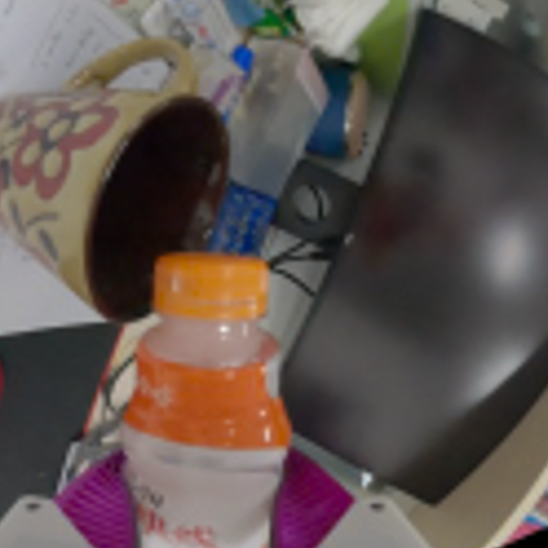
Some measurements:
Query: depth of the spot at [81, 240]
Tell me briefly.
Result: 3.8 in, roughly.
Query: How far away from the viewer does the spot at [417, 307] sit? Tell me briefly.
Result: 16.1 in, roughly.
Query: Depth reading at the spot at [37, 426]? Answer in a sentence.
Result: It's about 11.4 in away.
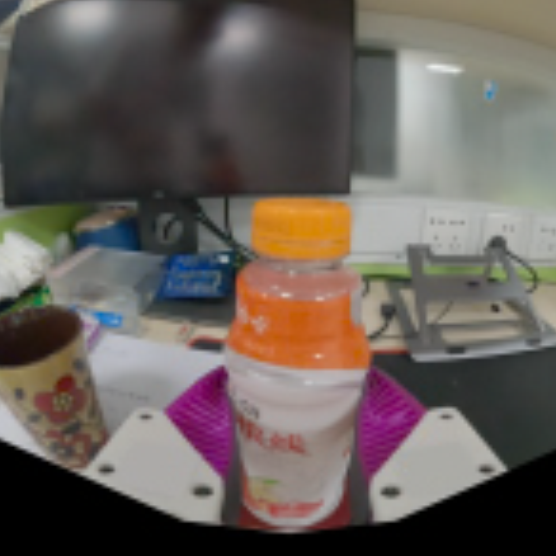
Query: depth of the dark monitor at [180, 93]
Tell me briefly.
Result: 15.0 in, roughly.
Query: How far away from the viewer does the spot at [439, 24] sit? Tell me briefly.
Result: 15.8 in, roughly.
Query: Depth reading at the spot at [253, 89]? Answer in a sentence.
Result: It's about 15.6 in away.
